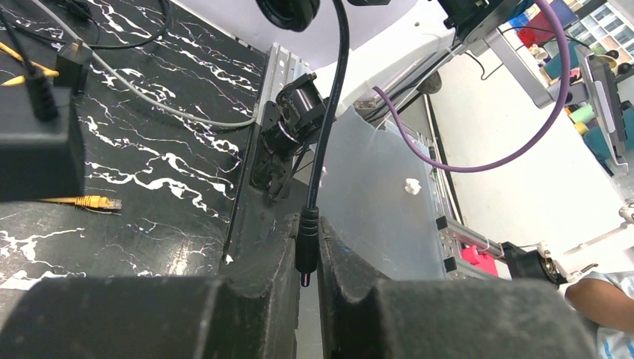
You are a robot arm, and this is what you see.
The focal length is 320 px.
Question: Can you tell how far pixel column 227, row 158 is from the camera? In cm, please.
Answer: Around 50.6 centimeters.

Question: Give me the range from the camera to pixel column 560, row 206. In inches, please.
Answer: Around 80.6 inches.

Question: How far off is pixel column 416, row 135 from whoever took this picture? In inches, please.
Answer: Around 38.6 inches.

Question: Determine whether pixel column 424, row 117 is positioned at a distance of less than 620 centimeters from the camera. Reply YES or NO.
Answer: YES.

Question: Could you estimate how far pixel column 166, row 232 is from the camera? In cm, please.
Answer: Around 39.5 centimeters.

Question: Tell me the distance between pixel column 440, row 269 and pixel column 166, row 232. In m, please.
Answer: Around 0.582 meters.

